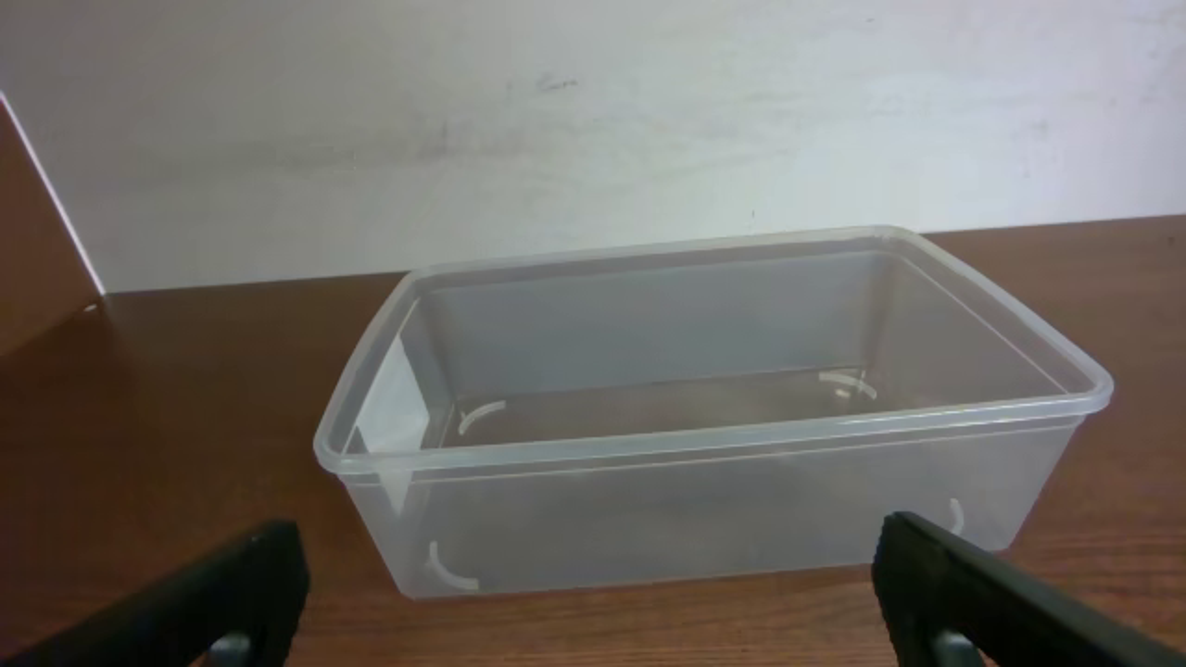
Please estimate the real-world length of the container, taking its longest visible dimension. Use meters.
0.312 m
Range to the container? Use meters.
0.393 m
